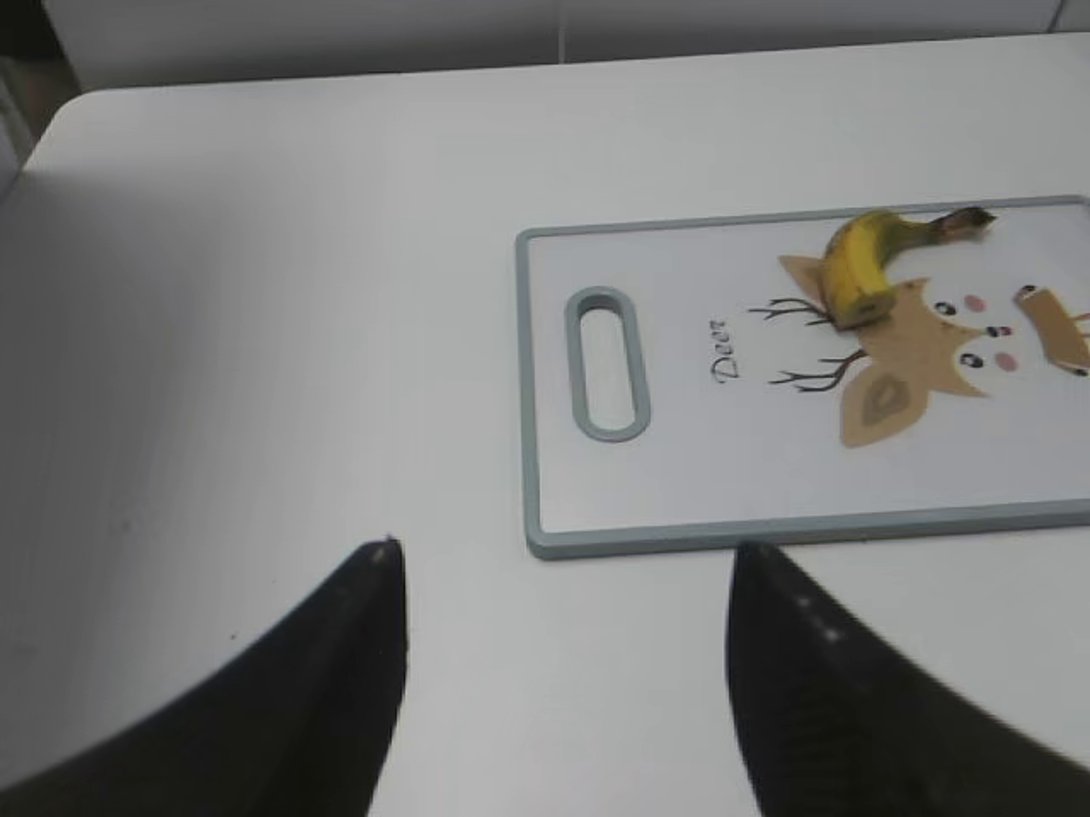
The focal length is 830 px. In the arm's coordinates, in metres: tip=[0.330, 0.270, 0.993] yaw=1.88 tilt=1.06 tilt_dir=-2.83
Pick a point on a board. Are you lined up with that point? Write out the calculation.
Board: at (767, 424)
Where the gripper would land if lowered straight down: below the picture
Gap right in the picture ≈ 0.108 m
Gap up in the picture ≈ 0.208 m
Picture right, in the arm's axes = (cos(yaw), sin(yaw)) = (cos(1.88), sin(1.88)) = (-0.304, 0.953)
Picture up, in the arm's axes = (-sin(yaw), cos(yaw)) = (-0.953, -0.304)
Move = gap right * picture right + gap up * picture up = 0.108 * (-0.304, 0.953) + 0.208 * (-0.953, -0.304) = (-0.231, 0.040) m
Target = tip + move = (0.330, 0.270) + (-0.231, 0.040) = (0.099, 0.310) m
Distance to move = sqrt((-0.231)^2 + 0.040^2) = 0.234 m
Lined up (within 0.02 m)? 0.234 >= 0.02, so no
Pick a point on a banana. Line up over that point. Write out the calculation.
Banana: at (857, 293)
Where the gripper would land if lowered straight down: below the picture
Gap right in the picture ≈ 0.160 m
Gap up in the picture ≈ 0.272 m
Picture right, in the arm's axes = (cos(yaw), sin(yaw)) = (cos(1.88), sin(1.88)) = (-0.304, 0.953)
Picture up, in the arm's axes = (-sin(yaw), cos(yaw)) = (-0.953, -0.304)
Move = gap right * picture right + gap up * picture up = 0.160 * (-0.304, 0.953) + 0.272 * (-0.953, -0.304) = (-0.308, 0.070) m
Target = tip + move = (0.330, 0.270) + (-0.308, 0.070) = (0.022, 0.340) m
Distance to move = sqrt((-0.308)^2 + 0.070^2) = 0.316 m
Lined up before the move (within 0.02 m)? 0.316 >= 0.02, so no
